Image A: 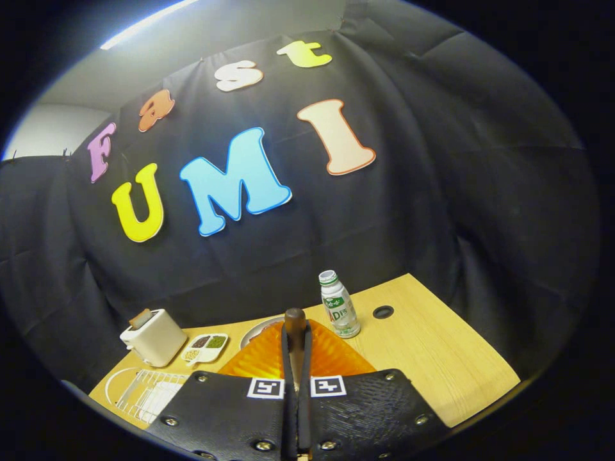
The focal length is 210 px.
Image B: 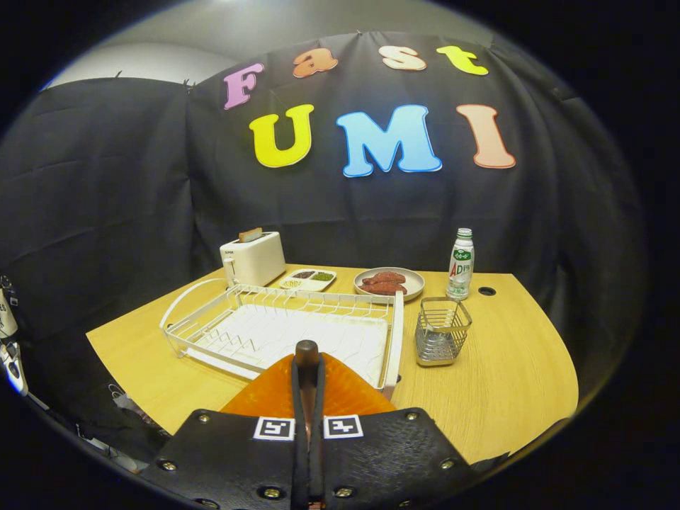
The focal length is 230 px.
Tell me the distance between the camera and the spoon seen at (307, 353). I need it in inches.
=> 4.5 inches from the camera.
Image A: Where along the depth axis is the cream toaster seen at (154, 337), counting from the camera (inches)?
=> Maybe 16.9 inches.
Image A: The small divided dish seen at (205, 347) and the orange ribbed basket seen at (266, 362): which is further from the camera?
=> The small divided dish, it's more distant.
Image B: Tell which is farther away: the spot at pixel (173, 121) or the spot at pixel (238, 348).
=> Looks like the spot at pixel (173, 121).
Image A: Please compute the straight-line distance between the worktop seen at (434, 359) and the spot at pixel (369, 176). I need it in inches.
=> About 23.6 inches apart.
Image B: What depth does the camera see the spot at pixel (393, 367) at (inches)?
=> The depth is 9.1 inches.
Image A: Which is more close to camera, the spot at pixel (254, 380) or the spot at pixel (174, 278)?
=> Pretty sure it's the spot at pixel (254, 380).
